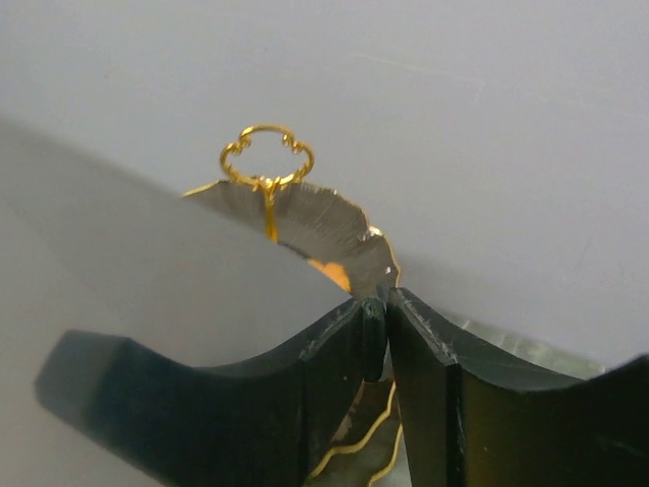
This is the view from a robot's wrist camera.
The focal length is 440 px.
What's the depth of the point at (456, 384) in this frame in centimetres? Approximately 7.5 cm.
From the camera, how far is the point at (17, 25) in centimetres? Approximately 51.2 cm.
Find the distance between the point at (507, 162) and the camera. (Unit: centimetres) Approximately 40.5 cm.
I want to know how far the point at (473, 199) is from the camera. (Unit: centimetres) Approximately 44.5 cm.
